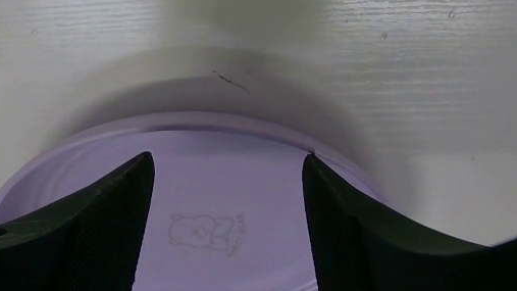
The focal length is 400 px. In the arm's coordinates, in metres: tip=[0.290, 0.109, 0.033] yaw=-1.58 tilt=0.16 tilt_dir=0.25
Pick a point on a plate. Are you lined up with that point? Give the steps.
Plate: pixel (225, 284)
Spot straight below the gripper: (229, 134)
Gap right in the picture: about -0.006 m
Gap up in the picture: about -0.139 m
Picture right, in the arm's axes = (cos(yaw), sin(yaw)) = (cos(-1.58), sin(-1.58)) = (-0.009, -1.000)
Picture up, in the arm's axes = (-sin(yaw), cos(yaw)) = (1.000, -0.009)
Move = gap right * picture right + gap up * picture up = -0.006 * (-0.009, -1.000) + (-0.139) * (1.000, -0.009) = (-0.139, 0.007) m
Target = tip + move = (0.290, 0.109) + (-0.139, 0.007) = (0.151, 0.116) m
Length of the move = sqrt((-0.139)^2 + 0.007^2) = 0.139 m
Lined up (within 0.02 m)? 0.139 >= 0.02, so no
